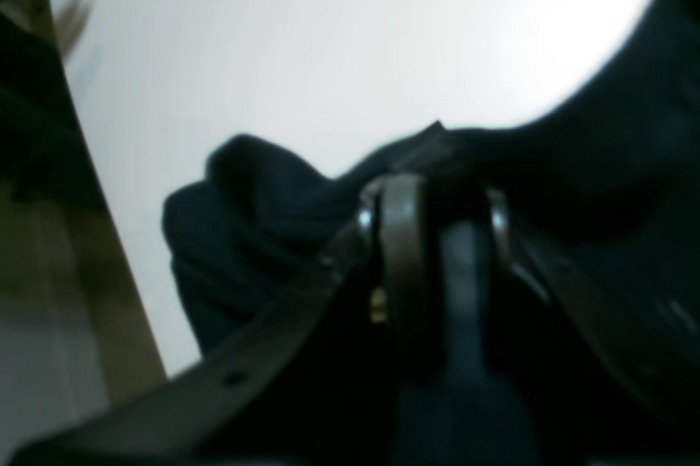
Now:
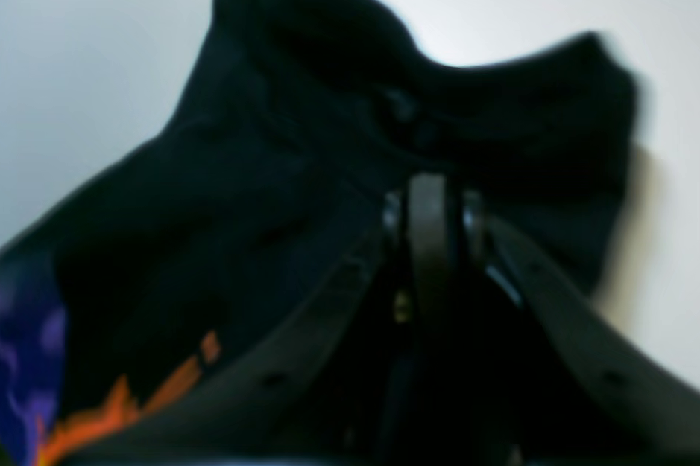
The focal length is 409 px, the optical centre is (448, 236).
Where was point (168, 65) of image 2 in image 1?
[507, 54]
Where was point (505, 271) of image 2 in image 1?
on the gripper
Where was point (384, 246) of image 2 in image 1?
on the gripper
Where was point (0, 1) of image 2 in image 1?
out of view
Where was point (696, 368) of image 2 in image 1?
out of view
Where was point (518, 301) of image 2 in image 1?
on the gripper
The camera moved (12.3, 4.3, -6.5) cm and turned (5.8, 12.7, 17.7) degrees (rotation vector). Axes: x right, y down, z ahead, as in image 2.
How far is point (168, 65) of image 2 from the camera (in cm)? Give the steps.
In image 1: (507, 54)
Lens distortion: small
Corrected for the turn = (507, 54) rotated by (-5.8, -12.7, -17.7) degrees = (367, 105)
Parallax in x = 367 − 168 = 199 px
Pixels from centre = 367 − 448 = -81 px
Depth = (focal length × move right − pixels from centre × move ahead) / parallax = (409 × 12.3 − (-81) × (-6.5)) / 199 = (5030.7 − 526.5) / 199 = 4504.2 / 199 = 22.6 cm
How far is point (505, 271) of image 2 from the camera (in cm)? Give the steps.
In image 1: it moves with the camera, so can't triangulate
Depth by eye ≈ 8.5 cm
